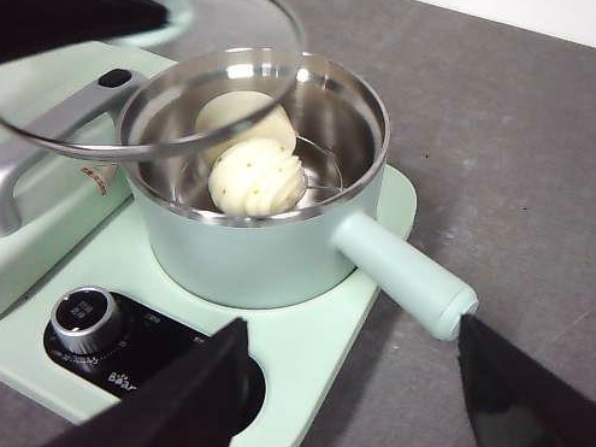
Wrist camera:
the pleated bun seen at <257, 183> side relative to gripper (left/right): Left.
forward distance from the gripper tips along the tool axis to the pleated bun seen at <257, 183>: 19 cm.
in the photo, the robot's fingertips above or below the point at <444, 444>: Above.
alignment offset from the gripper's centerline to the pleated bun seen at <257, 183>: 6 cm left / 3 cm down.
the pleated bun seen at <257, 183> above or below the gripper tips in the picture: Above.
